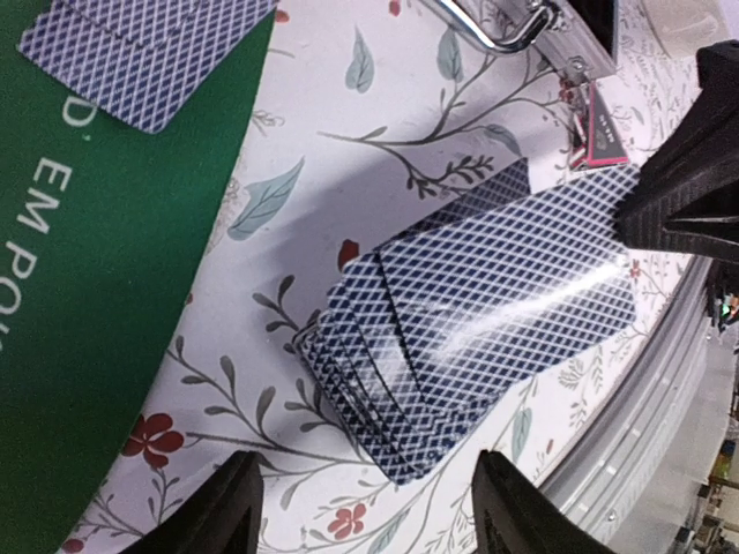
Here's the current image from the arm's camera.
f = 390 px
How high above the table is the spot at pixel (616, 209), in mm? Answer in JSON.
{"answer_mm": 56}
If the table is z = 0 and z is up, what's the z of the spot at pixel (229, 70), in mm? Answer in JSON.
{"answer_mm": 0}
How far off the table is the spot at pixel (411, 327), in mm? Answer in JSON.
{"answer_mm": 25}
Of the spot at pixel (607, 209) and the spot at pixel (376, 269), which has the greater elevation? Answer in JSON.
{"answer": "spot at pixel (607, 209)"}
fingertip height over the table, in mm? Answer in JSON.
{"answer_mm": 30}
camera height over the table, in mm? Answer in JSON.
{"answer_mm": 111}
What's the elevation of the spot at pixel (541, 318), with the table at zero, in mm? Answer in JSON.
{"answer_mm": 39}
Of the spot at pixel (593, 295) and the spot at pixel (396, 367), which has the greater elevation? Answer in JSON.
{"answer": "spot at pixel (593, 295)"}
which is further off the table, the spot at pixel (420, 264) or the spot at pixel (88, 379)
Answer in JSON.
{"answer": "spot at pixel (420, 264)"}
